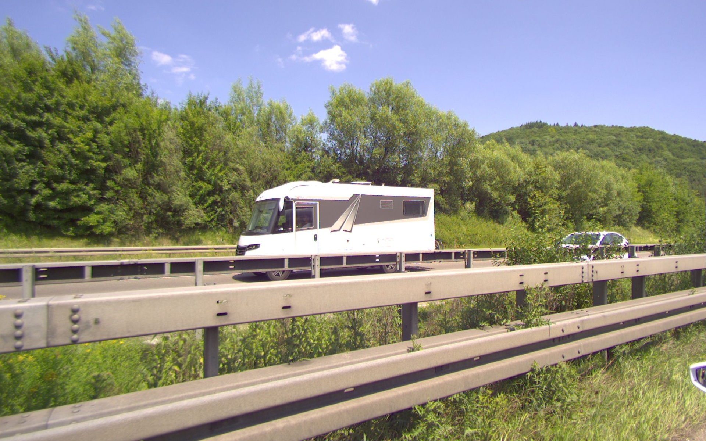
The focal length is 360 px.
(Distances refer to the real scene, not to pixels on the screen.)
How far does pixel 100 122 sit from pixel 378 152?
18880mm

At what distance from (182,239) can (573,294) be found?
67.0ft

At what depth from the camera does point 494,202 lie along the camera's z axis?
38.7m

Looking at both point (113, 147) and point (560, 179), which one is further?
point (560, 179)

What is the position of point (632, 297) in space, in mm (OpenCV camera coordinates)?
(2974, 764, 3893)

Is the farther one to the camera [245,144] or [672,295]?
[245,144]

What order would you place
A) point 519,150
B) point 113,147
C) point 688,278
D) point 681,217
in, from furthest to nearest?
point 681,217 → point 519,150 → point 113,147 → point 688,278

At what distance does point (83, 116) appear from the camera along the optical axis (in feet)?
62.4

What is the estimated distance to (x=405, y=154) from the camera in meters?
29.8

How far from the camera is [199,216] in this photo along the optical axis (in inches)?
847

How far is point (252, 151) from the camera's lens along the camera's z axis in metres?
23.6

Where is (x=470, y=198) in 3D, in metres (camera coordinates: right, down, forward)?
(11.96, -2.51, 37.86)

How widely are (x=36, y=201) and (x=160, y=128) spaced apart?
698 cm

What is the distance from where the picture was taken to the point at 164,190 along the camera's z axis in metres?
20.9

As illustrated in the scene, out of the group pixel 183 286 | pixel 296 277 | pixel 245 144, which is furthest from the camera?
pixel 245 144

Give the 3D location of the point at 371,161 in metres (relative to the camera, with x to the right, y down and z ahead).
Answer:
(1.28, -4.75, 29.04)

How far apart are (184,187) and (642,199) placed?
6296cm

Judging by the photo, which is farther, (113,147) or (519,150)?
(519,150)

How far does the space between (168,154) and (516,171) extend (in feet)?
106

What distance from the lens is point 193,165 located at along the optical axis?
71.5 feet

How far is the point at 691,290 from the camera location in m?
4.19

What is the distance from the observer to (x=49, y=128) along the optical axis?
1772cm

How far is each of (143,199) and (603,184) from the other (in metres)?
55.4
